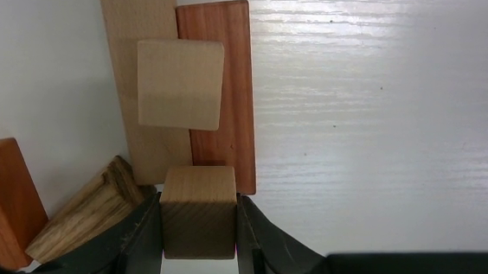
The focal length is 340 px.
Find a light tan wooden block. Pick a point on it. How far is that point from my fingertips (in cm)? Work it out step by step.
Where the fingertips would meet: pixel (198, 202), depth ~ 14.9 cm
Light tan wooden block: pixel (198, 196), depth ~ 12.9 cm
Forward = object depth - fingertip depth = 12.9 - 14.9 = -2.0 cm
Right of the fingertips ~ 0.1 cm
Down from the fingertips ~ -0.5 cm
Total distance = sqrt(forward**2 + right**2 + down**2) = sqrt((-2.0)**2 + 0.1**2 + (-0.5)**2) = 2.1 cm
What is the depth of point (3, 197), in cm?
15.7
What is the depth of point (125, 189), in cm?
15.8
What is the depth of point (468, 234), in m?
0.196
